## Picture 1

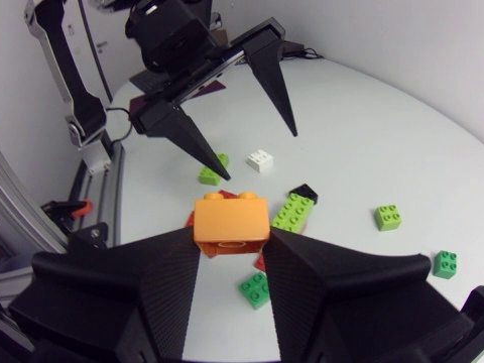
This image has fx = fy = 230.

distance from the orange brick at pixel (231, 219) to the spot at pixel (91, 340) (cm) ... 7.7
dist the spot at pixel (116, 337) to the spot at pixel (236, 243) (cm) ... 8.0
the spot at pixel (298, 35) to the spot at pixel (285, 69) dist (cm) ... 39.0
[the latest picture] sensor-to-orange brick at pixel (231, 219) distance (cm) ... 10.0
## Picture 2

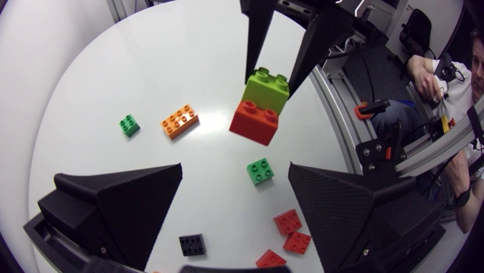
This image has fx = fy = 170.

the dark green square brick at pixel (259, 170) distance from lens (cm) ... 24.8
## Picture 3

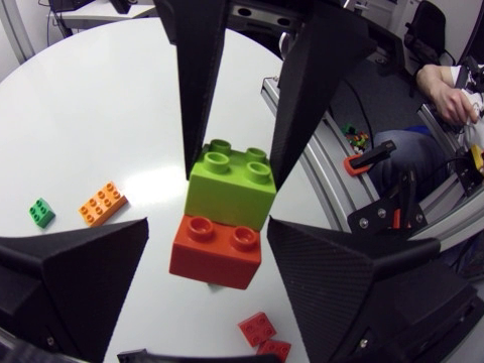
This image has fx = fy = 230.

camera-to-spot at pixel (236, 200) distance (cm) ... 8.2
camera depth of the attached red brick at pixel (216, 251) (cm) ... 7.5
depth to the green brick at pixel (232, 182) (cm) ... 7.9
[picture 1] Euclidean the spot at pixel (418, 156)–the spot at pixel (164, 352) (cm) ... 50.8
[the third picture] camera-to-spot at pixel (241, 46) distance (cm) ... 50.4
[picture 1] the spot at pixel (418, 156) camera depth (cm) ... 36.7
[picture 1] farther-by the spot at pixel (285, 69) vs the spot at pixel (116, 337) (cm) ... 80.7
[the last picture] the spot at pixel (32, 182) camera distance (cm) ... 26.1
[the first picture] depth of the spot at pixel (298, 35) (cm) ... 101.8
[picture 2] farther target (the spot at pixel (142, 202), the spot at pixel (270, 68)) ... spot at pixel (270, 68)
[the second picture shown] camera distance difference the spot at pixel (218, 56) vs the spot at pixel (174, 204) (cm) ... 16.5
